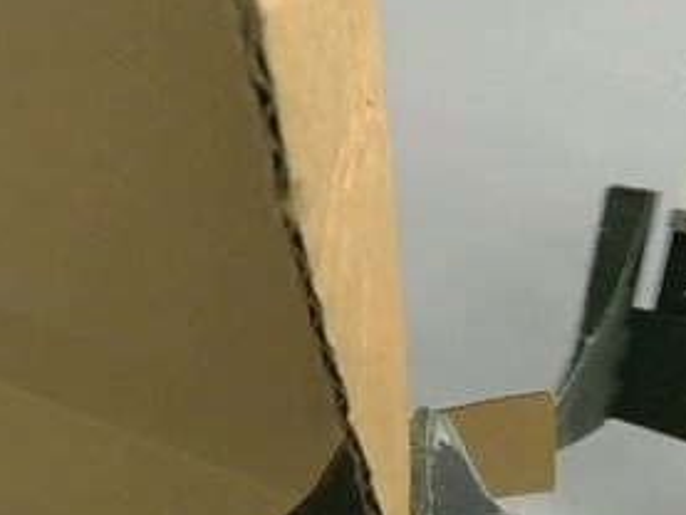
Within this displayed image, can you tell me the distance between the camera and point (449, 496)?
4.14 inches

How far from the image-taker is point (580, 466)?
914mm

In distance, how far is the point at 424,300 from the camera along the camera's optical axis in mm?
889

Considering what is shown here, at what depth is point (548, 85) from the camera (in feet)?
2.547

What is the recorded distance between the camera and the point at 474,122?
31.53 inches

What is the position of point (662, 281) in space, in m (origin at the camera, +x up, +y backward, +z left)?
(-0.010, -0.405, -0.136)

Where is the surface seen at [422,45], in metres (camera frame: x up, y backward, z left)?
(0.167, -0.775, -0.064)

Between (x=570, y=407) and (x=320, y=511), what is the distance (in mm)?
275

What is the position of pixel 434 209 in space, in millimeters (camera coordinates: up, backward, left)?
(41, -842, -81)

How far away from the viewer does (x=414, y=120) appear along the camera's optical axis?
2.647 ft

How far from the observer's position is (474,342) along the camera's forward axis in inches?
35.51

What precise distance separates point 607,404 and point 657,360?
0.028 metres

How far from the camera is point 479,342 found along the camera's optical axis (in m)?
0.901

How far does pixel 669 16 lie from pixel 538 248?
22.4cm

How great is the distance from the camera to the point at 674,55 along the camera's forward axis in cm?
74.9
